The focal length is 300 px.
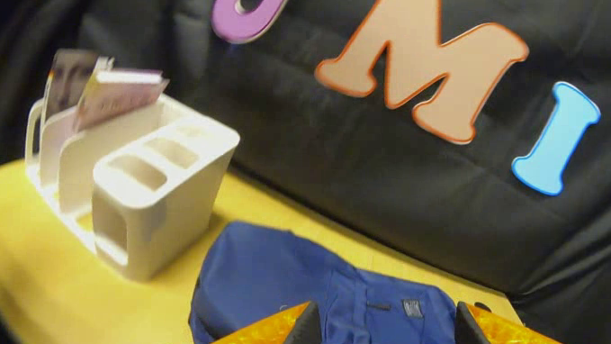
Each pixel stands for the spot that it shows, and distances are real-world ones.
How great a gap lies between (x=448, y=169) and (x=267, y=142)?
397 millimetres

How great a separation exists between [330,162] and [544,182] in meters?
0.503

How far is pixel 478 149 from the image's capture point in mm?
518

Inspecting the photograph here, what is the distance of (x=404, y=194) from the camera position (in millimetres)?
582

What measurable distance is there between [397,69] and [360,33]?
107 millimetres

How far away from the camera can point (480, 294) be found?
583mm

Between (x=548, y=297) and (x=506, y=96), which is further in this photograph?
(x=548, y=297)

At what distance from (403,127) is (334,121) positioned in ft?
0.459

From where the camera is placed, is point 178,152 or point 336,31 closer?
point 178,152

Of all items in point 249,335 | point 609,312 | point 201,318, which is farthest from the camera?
point 609,312

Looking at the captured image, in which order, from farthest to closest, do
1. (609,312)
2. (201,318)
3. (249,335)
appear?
(609,312)
(201,318)
(249,335)

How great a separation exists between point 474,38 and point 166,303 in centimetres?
71.8

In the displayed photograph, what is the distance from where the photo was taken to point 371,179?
0.593 meters

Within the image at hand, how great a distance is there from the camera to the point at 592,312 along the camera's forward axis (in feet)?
1.417

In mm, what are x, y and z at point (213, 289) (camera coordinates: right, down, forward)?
(-104, 132, 269)

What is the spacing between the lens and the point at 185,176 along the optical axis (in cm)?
31.4

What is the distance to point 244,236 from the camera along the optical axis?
0.357m

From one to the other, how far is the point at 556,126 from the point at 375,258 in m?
0.551

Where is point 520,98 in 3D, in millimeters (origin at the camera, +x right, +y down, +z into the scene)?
(438, -189, 466)

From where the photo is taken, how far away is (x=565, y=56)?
0.397 metres

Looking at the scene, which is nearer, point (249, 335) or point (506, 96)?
point (249, 335)

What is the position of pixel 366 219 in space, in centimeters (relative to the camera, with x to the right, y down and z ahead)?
(13.5, 12.1, 63.0)

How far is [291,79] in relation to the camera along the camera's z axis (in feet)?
1.860
